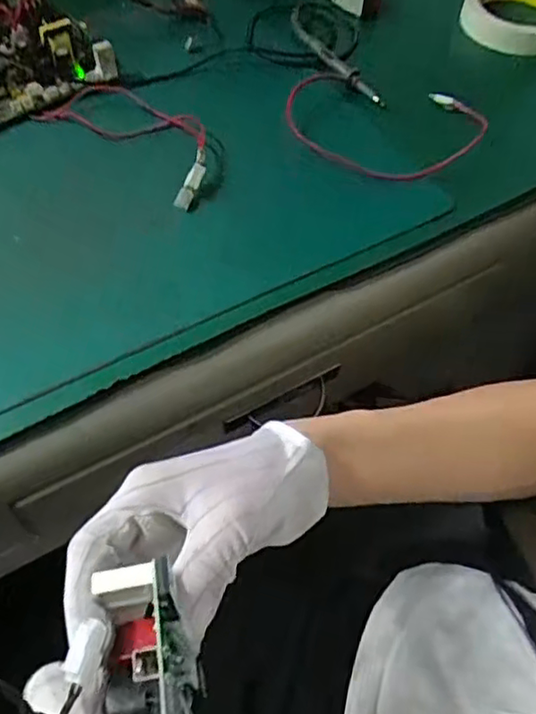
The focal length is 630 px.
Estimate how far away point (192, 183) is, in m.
0.437
